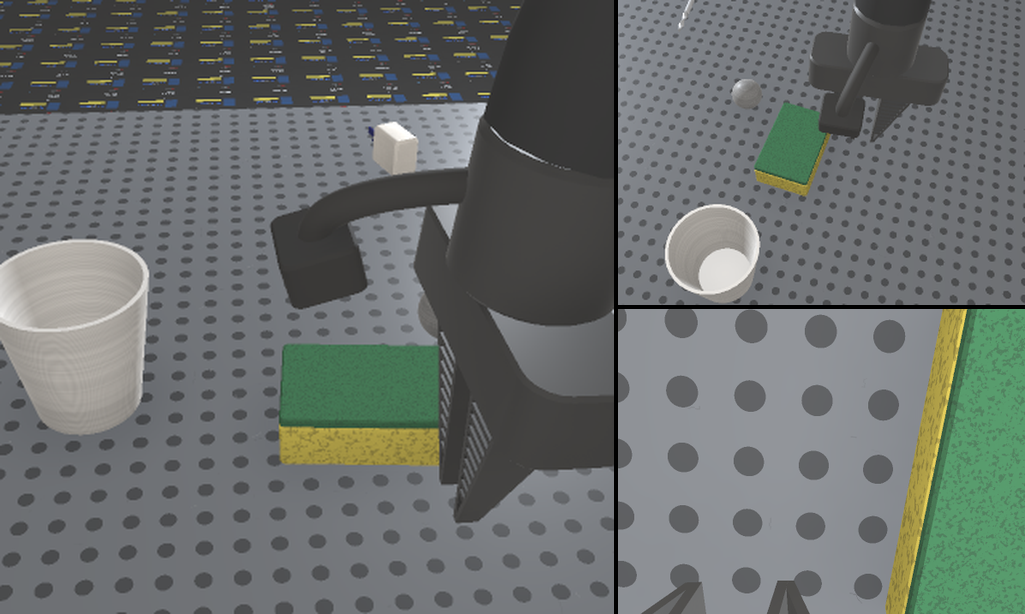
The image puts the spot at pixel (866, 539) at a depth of 6.1 inches.
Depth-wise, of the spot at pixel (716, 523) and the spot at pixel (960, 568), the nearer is the spot at pixel (960, 568).
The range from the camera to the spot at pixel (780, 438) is 5.9 inches.
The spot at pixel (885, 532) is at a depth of 6.1 inches.
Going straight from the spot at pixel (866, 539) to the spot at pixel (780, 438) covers 1.6 inches.
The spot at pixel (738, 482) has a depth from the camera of 6.0 inches.
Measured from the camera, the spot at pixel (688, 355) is 5.7 inches away.
